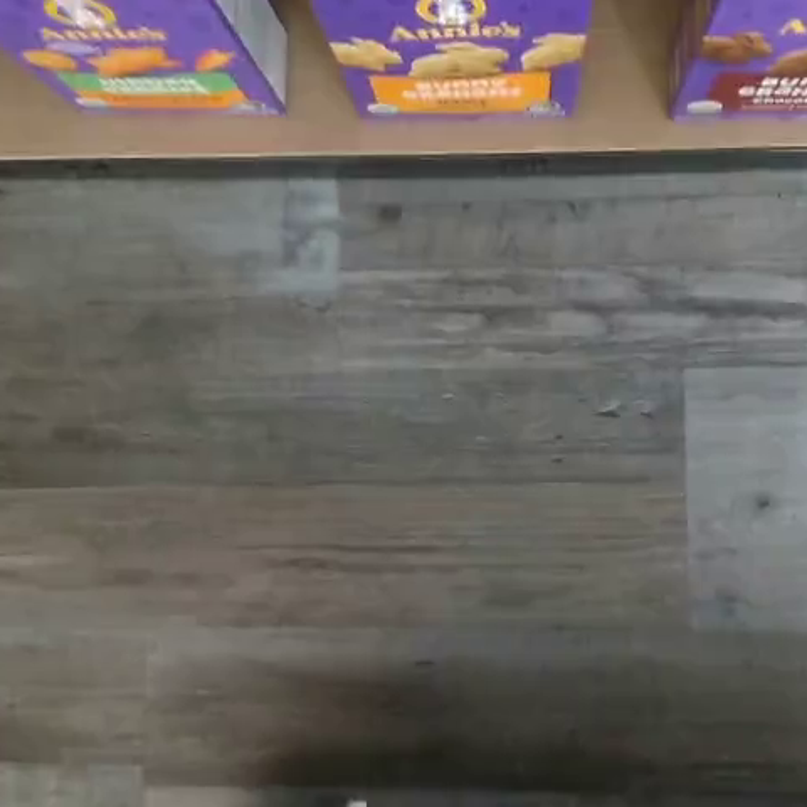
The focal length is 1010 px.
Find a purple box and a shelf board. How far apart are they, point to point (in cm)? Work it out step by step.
Purple box: pixel (429, 58), depth ≈ 55.4 cm
Shelf board: pixel (19, 121), depth ≈ 68.9 cm
Difference across the image ≈ 27.8 cm
Depth difference = 68.9 - 55.4 = 13.5 cm
Total distance = sqrt(difference across the image^2 + depth difference^2) = sqrt(27.8^2 + 13.5^2) = 30.9 cm
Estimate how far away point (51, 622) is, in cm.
74.1
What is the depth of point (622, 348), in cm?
71.9
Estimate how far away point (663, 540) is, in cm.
71.0
